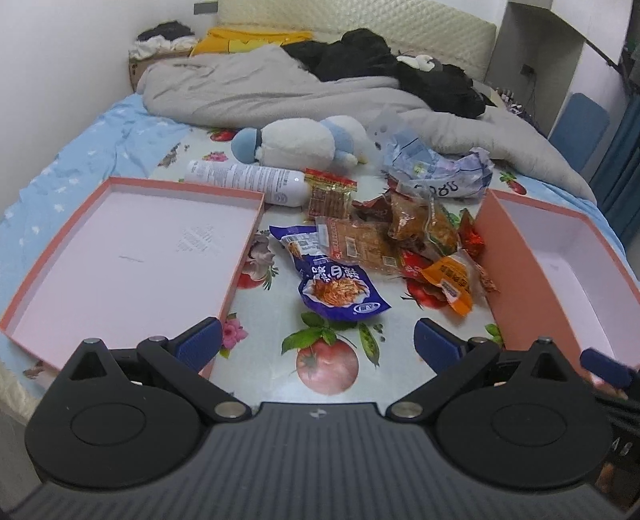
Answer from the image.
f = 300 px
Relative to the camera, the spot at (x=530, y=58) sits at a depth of 141 cm.
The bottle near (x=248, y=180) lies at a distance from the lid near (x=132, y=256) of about 21 cm.
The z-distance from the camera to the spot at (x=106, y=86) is 114 cm.
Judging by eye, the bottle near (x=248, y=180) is 45 cm from the camera.
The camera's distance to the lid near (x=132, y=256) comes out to 37 cm.
